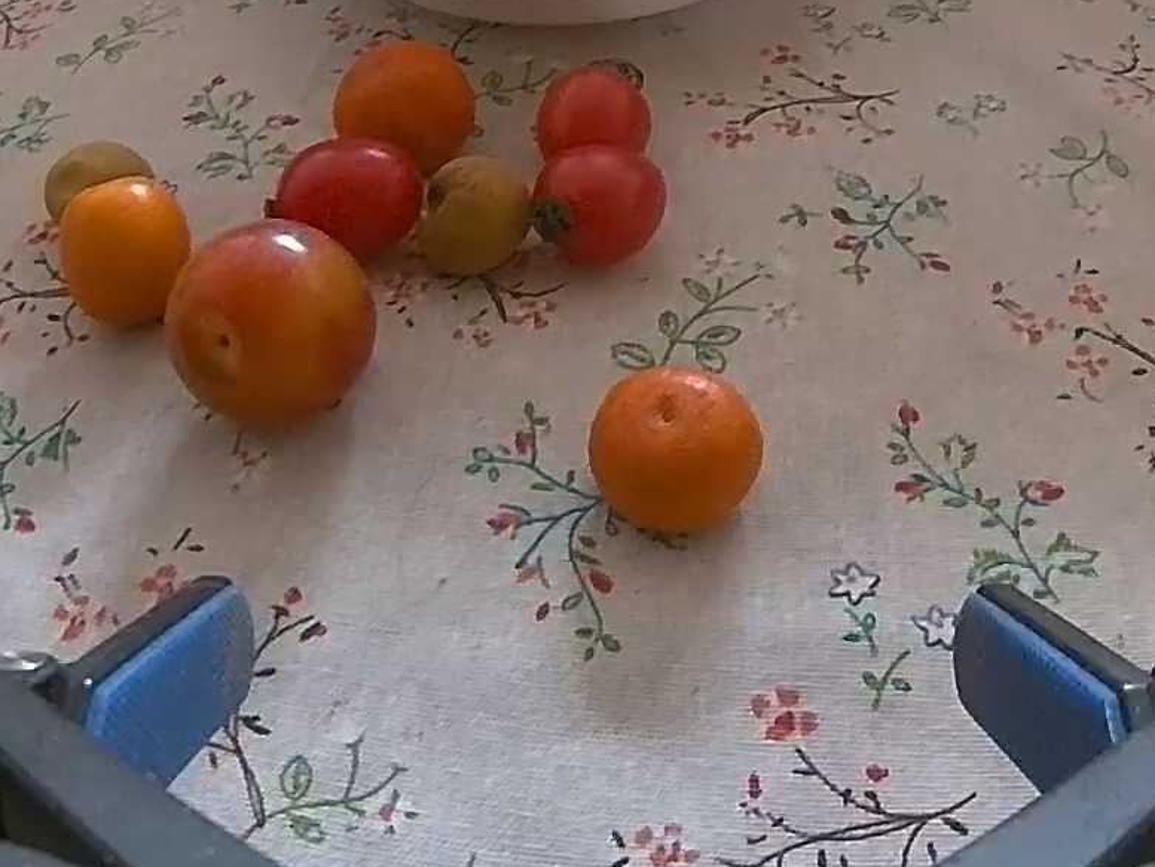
**Question:** When shrinking the frame from the left edge only, which survives the crop longest, the orange fruit at (671, 446) or the red fruit at (357, 192)?
**Answer:** the orange fruit

**Question:** To line the red fruit at (357, 192) up vertically with the orange fruit at (671, 446) in the picture, must the red fruit at (357, 192) slide to the right?
**Answer:** yes

**Question:** If this picture were rotated 90 degrees counterclockwise, which of the orange fruit at (671, 446) or the red fruit at (357, 192) would be further left?
**Answer:** the red fruit

**Question:** If the photo is revealed on screen with a downward wipe, which of the red fruit at (357, 192) or the orange fruit at (671, 446) shows up first?
**Answer:** the red fruit

